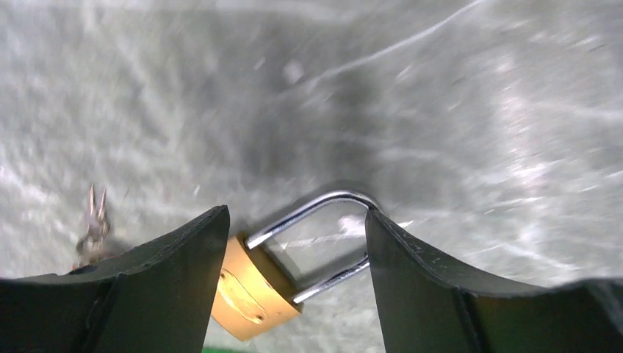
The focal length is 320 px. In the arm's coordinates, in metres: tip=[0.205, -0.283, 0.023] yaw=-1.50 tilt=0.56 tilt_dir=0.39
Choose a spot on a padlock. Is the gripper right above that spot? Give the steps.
Padlock: at (258, 299)
Spot straight below the gripper: (304, 203)
Gap right in the picture ≈ -0.023 m
Gap up in the picture ≈ -0.055 m
Picture right, in the arm's axes = (cos(yaw), sin(yaw)) = (cos(-1.50), sin(-1.50)) = (0.071, -0.997)
Picture up, in the arm's axes = (-sin(yaw), cos(yaw)) = (0.997, 0.071)
Move = gap right * picture right + gap up * picture up = -0.023 * (0.071, -0.997) + (-0.055) * (0.997, 0.071) = (-0.056, 0.019) m
Target = tip + move = (0.205, -0.283) + (-0.056, 0.019) = (0.149, -0.264) m
Length of the move = sqrt((-0.056)^2 + 0.019^2) = 0.059 m
Lined up (within 0.02 m)? 0.059 >= 0.02, so no
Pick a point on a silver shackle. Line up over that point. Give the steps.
Silver shackle: at (342, 195)
Spot straight below the gripper: (304, 203)
Gap right in the picture ≈ 0.020 m
Gap up in the picture ≈ 0.007 m
Picture right, in the arm's axes = (cos(yaw), sin(yaw)) = (cos(-1.50), sin(-1.50)) = (0.071, -0.997)
Picture up, in the arm's axes = (-sin(yaw), cos(yaw)) = (0.997, 0.071)
Move = gap right * picture right + gap up * picture up = 0.020 * (0.071, -0.997) + 0.007 * (0.997, 0.071) = (0.008, -0.019) m
Target = tip + move = (0.205, -0.283) + (0.008, -0.019) = (0.213, -0.302) m
Length of the move = sqrt(0.008^2 + (-0.019)^2) = 0.021 m
Lined up already (within 0.02 m)? 0.021 >= 0.02, so no
